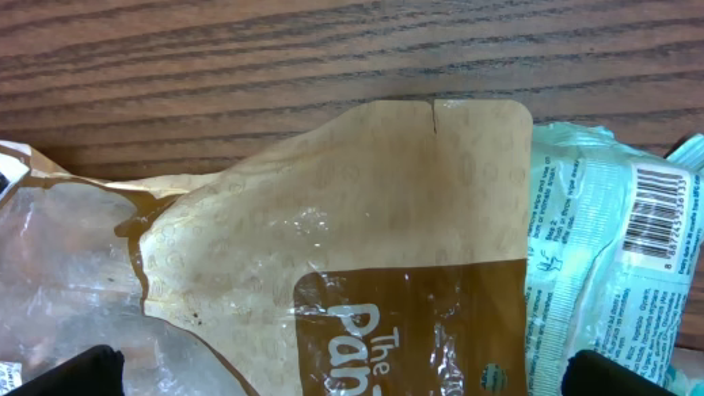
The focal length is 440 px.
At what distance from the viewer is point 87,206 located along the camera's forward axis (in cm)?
13.4

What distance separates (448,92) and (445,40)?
0.056 feet

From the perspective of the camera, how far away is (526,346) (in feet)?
0.418

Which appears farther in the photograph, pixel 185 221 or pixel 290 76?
pixel 290 76

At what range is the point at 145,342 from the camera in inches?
5.25

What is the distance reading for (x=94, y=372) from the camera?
3.30 inches

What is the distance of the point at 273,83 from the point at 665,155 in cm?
13.2

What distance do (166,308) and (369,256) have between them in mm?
62

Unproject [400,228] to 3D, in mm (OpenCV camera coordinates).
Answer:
(13, 8, 113)

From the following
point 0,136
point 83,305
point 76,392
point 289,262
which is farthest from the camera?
point 0,136

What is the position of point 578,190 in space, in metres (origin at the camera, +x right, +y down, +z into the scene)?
(0.063, -0.002, 0.122)

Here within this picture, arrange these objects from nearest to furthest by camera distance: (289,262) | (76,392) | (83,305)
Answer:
(76,392), (289,262), (83,305)

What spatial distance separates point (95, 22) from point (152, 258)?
0.101 meters

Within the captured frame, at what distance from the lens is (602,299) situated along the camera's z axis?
12.3 centimetres

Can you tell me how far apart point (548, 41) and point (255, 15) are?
0.323 ft

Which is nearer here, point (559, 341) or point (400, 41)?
point (559, 341)

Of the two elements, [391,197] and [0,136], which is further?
[0,136]

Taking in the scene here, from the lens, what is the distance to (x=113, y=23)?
0.164 m

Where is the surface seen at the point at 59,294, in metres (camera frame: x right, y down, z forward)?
(-0.098, 0.033, 0.146)

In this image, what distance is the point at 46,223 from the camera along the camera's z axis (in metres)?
0.142

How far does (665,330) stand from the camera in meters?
0.122

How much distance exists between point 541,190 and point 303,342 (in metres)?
0.078

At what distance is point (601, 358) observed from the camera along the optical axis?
0.084 m
